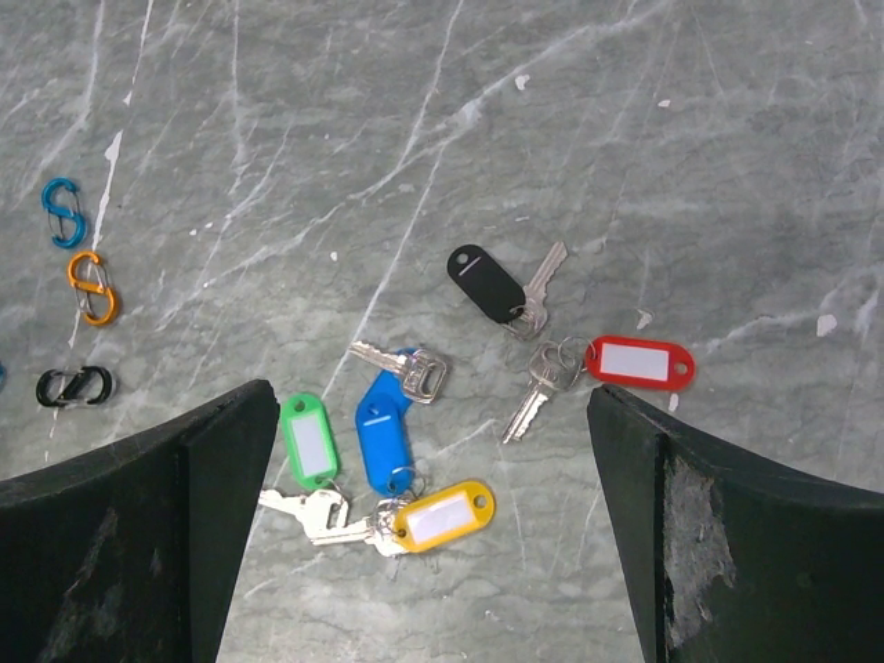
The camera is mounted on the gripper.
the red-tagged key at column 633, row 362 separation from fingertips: 5.2 inches
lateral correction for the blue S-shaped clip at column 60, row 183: left
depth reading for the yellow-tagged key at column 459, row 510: 9.9 inches
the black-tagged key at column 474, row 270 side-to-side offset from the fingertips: right by 0.5 inches
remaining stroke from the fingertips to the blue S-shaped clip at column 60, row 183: 8.2 inches
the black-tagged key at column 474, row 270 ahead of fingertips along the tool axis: 4.6 inches
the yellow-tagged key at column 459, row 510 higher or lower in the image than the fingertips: lower
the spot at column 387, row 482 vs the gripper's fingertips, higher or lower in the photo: lower
